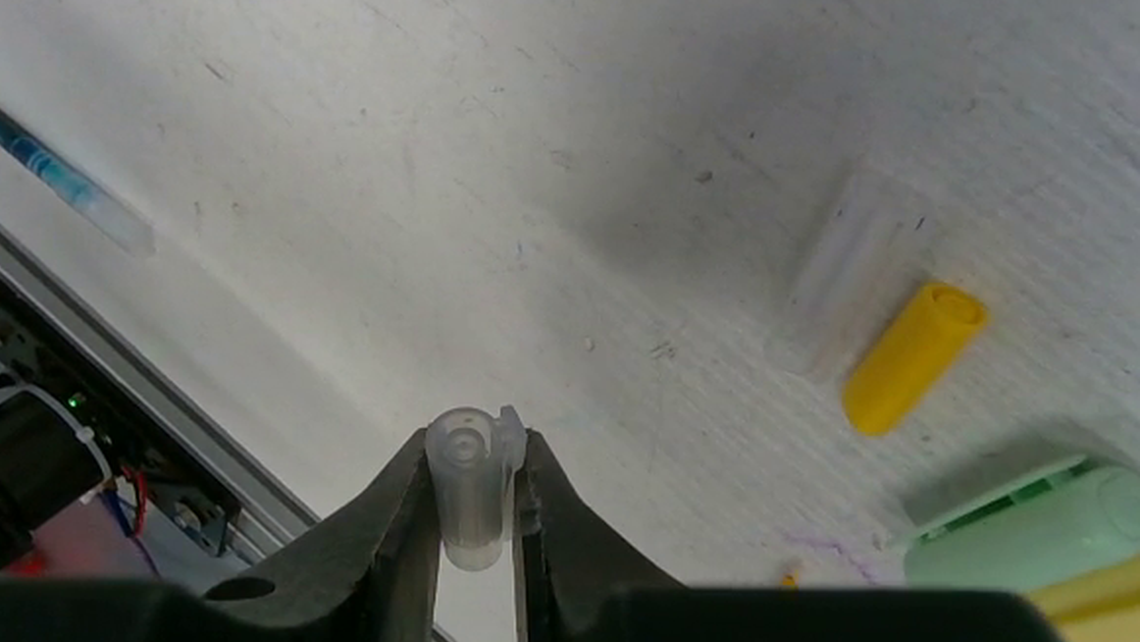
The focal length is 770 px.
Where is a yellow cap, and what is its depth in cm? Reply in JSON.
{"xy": [940, 319], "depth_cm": 13.1}
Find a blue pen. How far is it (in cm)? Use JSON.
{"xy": [77, 191], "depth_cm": 28.1}
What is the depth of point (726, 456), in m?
0.188
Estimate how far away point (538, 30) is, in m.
0.152
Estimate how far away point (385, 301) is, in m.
0.227
